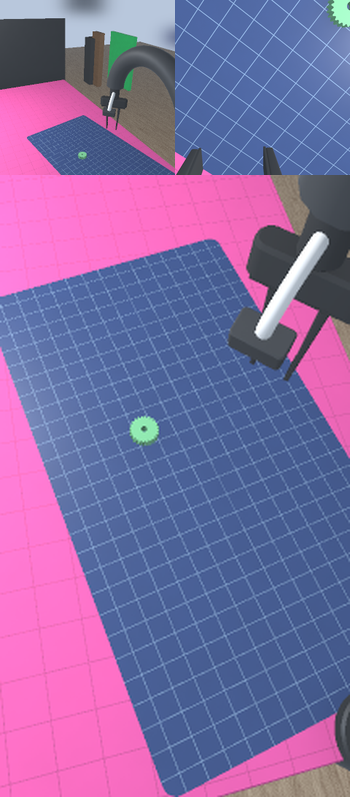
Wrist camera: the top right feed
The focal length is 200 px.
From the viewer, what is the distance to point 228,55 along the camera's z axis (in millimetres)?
200

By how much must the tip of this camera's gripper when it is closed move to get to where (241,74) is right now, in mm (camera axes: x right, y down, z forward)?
(-4, -56, 88)

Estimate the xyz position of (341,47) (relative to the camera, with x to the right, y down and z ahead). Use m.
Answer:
(0.081, -0.041, 0.207)

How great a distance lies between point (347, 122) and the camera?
22.6 centimetres

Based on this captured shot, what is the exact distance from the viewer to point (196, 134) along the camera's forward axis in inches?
8.54

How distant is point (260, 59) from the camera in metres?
0.203

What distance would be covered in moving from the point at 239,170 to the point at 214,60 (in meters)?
0.131

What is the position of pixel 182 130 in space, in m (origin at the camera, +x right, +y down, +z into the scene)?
(-0.089, 0.048, 0.215)

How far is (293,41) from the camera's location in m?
0.202

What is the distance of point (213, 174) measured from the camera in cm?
23.0

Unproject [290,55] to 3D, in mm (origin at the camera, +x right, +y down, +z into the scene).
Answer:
(29, -33, 205)

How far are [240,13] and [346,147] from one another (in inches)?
7.44

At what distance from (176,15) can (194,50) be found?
37 mm

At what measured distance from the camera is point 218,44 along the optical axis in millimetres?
197

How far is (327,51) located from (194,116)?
0.515 feet

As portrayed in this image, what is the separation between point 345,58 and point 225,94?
13.1 centimetres

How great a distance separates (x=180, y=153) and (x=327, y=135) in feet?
0.552

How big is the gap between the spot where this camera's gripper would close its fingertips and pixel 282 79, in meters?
0.112

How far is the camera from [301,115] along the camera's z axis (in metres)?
0.220

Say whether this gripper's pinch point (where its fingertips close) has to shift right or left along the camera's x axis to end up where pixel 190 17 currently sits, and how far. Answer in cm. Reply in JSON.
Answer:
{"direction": "left", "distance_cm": 5.2}

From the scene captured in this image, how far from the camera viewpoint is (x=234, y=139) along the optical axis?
8.73 inches
